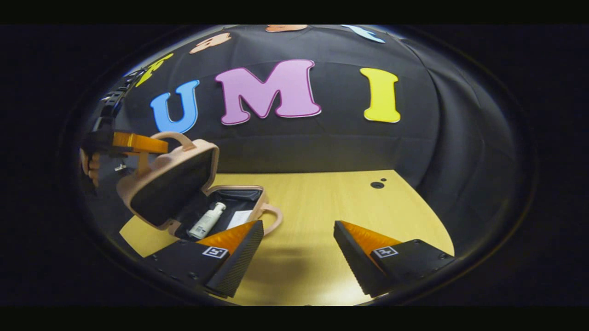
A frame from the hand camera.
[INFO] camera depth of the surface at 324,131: 51.2 centimeters.
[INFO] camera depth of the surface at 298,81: 41.4 centimeters.
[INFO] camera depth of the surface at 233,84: 41.6 centimeters.
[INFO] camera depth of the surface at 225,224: 36.3 centimeters.
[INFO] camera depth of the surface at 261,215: 40.2 centimeters.
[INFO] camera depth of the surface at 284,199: 48.3 centimeters.
